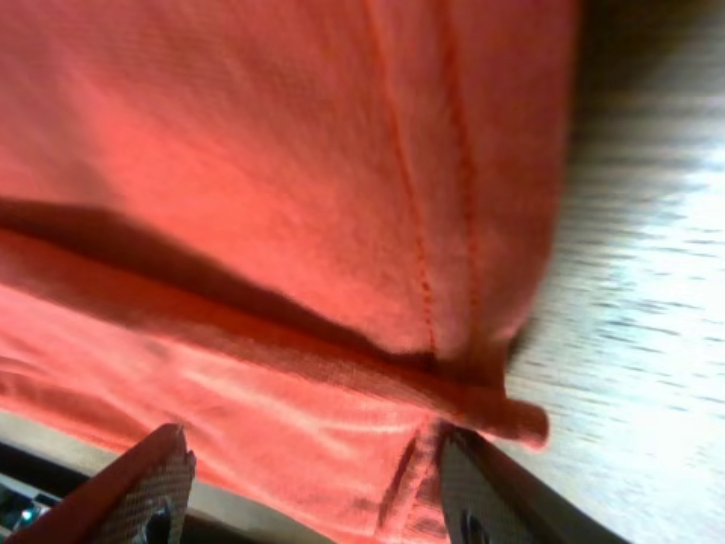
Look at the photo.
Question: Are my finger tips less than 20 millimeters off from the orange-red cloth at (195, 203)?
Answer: nope

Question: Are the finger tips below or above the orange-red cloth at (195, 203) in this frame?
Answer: below

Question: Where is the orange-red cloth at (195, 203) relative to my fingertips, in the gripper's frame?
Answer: left by 20 millimeters, up by 47 millimeters, forward by 9 millimeters

